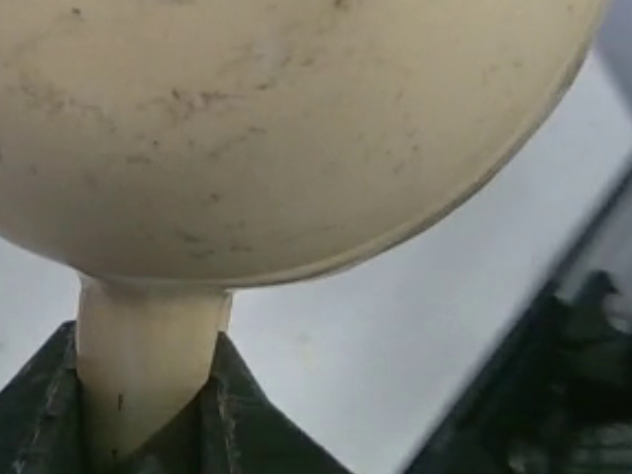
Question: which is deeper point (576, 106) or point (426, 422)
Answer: Point (576, 106), I'd say.

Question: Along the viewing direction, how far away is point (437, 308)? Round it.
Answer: Its depth is about 24 inches.

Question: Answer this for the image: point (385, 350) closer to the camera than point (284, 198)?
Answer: no

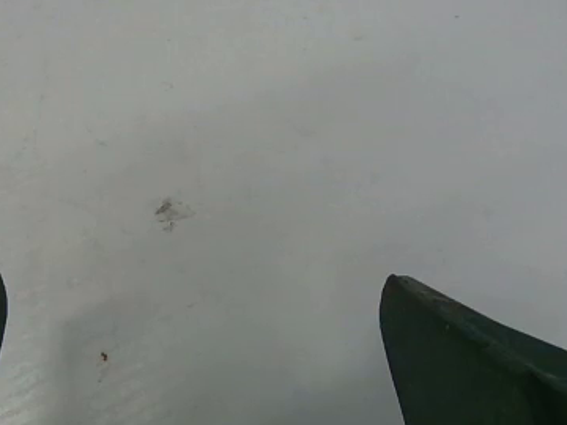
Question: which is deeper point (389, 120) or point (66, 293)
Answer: Point (389, 120), I'd say.

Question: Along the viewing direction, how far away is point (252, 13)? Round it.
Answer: Its depth is about 9 inches.

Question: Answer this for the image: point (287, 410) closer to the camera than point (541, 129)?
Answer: yes

